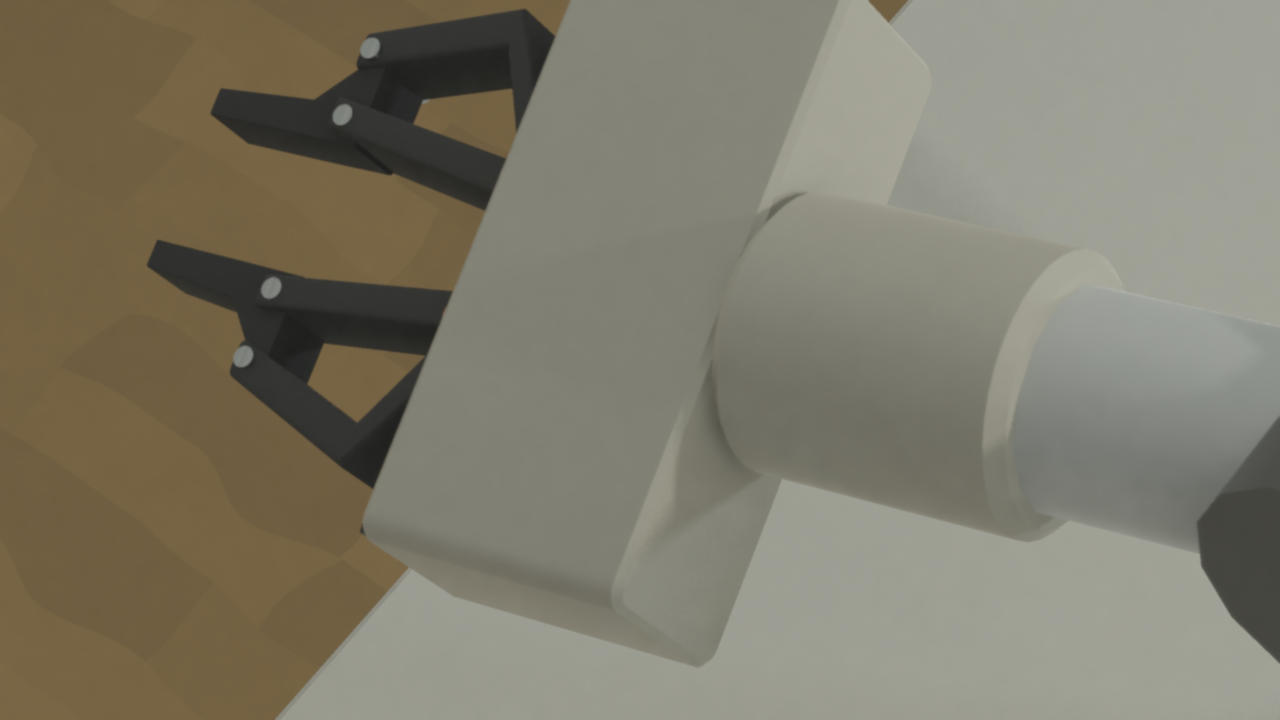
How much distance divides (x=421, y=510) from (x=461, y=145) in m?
0.08

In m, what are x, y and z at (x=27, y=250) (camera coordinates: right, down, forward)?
(-0.334, -0.060, 2.364)

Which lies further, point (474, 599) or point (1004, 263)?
point (474, 599)

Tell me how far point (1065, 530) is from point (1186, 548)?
41.6 centimetres

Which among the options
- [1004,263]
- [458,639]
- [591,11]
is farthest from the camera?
[458,639]

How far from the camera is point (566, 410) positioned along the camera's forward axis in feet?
2.67

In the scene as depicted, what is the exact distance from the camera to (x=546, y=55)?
34.22 inches

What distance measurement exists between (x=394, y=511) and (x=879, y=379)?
0.332 feet

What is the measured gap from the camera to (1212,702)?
1.16 meters

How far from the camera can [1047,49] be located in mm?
1277

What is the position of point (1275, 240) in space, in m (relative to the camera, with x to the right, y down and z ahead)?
(0.182, -0.034, 1.241)

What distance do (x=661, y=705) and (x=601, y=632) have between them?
33.0 centimetres

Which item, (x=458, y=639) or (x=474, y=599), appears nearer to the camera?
(x=474, y=599)

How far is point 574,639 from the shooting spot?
3.822 feet

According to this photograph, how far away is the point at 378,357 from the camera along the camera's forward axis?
7.643 feet

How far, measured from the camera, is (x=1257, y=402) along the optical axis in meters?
0.75

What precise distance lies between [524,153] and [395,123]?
0.134 feet

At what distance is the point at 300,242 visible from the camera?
7.776 feet

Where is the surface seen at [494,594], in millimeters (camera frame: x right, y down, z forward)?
(-28, 45, 832)

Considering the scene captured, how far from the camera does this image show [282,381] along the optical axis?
2.817 feet

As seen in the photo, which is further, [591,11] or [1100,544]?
[1100,544]

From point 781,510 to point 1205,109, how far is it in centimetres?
18.7

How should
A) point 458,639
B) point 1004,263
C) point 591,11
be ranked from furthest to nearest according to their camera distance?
point 458,639 > point 591,11 > point 1004,263
